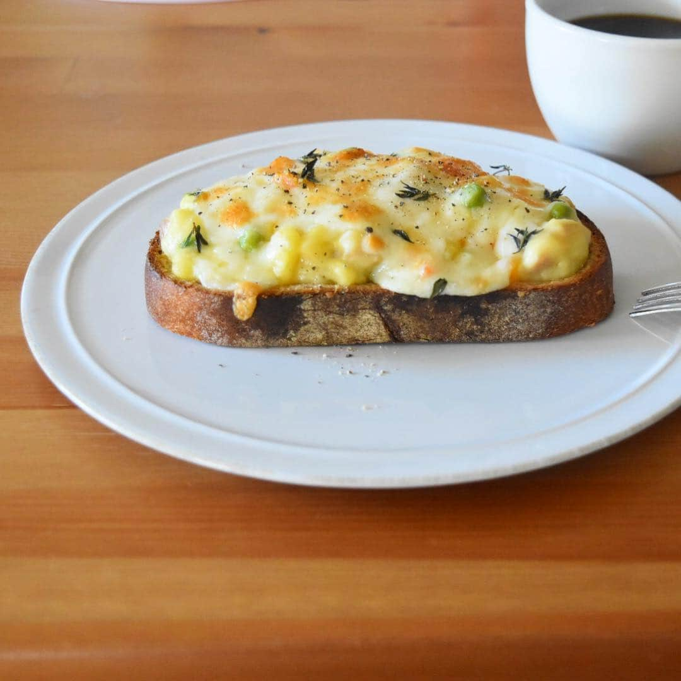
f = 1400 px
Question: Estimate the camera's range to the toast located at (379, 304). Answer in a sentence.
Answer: I'd estimate 462 mm.

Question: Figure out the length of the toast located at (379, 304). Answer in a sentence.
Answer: I'd put the toast located at (379, 304) at 154 mm.

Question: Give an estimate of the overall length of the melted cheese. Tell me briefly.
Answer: around 141 mm

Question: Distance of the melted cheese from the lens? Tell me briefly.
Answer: 456 mm.

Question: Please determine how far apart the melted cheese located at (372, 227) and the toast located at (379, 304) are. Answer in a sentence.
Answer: I'd say 26 mm.

